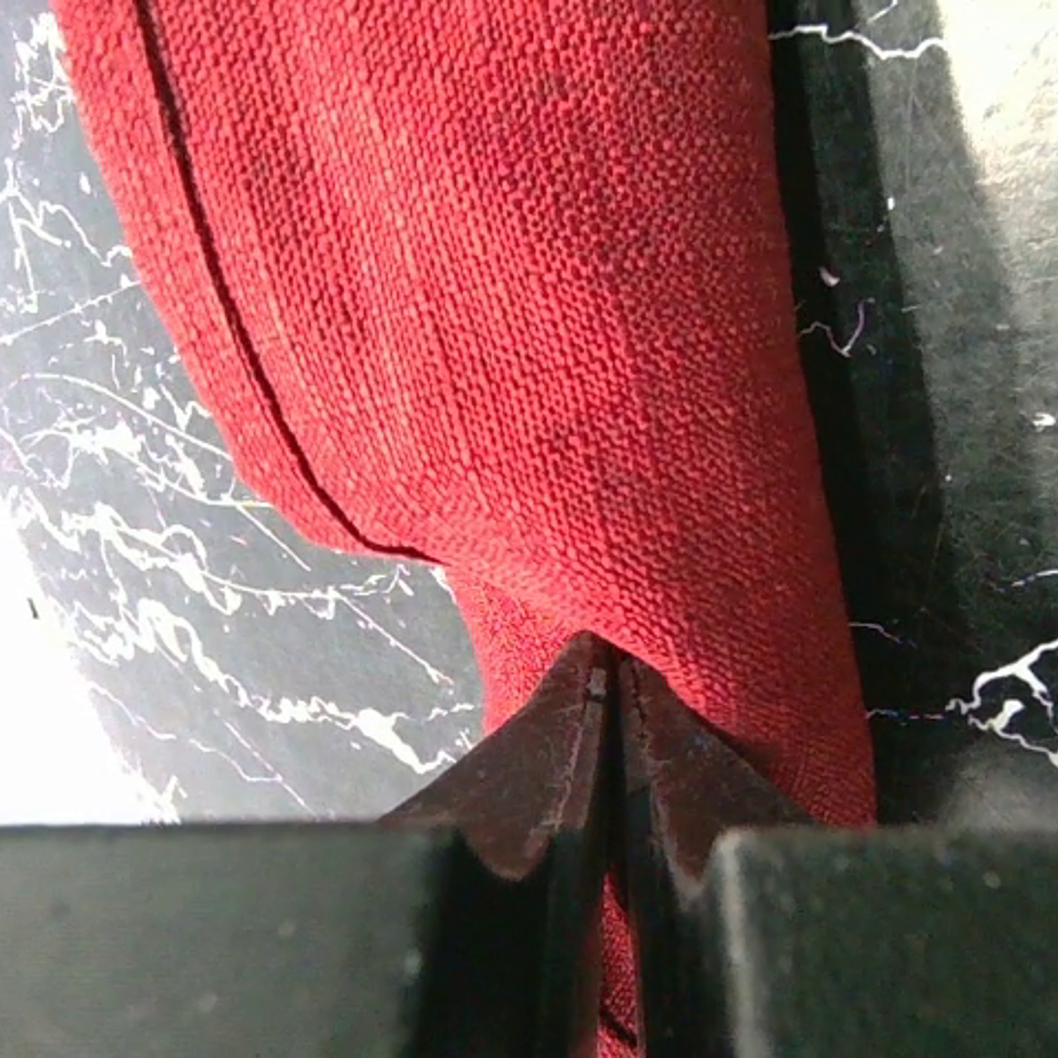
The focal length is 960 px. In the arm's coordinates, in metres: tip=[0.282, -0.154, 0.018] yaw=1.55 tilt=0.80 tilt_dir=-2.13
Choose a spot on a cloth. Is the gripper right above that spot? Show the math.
Cloth: at (444, 188)
Where the gripper would land: (657, 624)
Error right in the image: about 0.001 m
Error up in the image: about 0.072 m
Image right, in the arm's axes = (cos(yaw), sin(yaw)) = (cos(1.55), sin(1.55)) = (0.021, 1.000)
Image up, in the arm's axes = (-sin(yaw), cos(yaw)) = (-1.000, 0.021)
Move = error right * image right + error up * image up = 0.001 * (0.021, 1.000) + 0.072 * (-1.000, 0.021) = (-0.072, 0.003) m
Target = tip + move = (0.282, -0.154) + (-0.072, 0.003) = (0.210, -0.151) m
Length of the move = sqrt((-0.072)^2 + 0.003^2) = 0.072 m
Lined up (within 0.02 m)? 0.072 >= 0.02, so no
